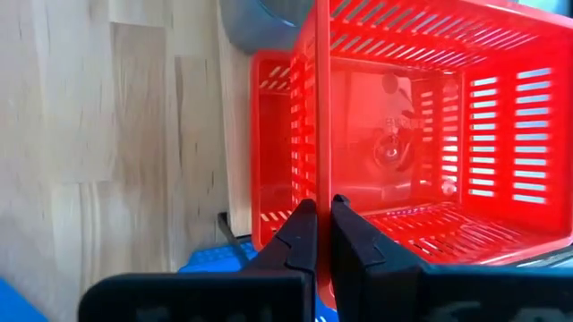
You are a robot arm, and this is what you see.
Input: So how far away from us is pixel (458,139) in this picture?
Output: 0.243 meters
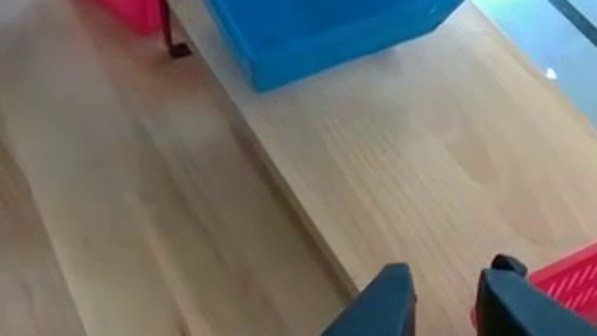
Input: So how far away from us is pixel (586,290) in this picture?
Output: 0.271 meters
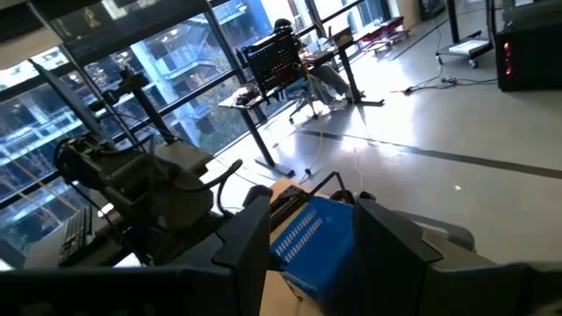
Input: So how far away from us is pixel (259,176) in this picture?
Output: 2.980 meters
